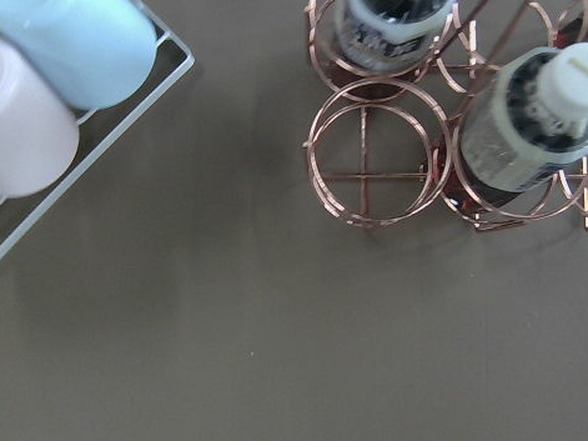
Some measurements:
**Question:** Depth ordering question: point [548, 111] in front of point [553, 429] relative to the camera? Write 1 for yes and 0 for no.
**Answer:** 1

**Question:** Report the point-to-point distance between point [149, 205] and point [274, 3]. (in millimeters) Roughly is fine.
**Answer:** Approximately 176 mm

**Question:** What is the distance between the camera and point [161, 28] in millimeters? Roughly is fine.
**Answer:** Approximately 431 mm

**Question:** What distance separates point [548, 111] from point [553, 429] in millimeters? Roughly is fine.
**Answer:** Approximately 265 mm

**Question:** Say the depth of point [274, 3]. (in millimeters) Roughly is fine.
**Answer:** Approximately 430 mm

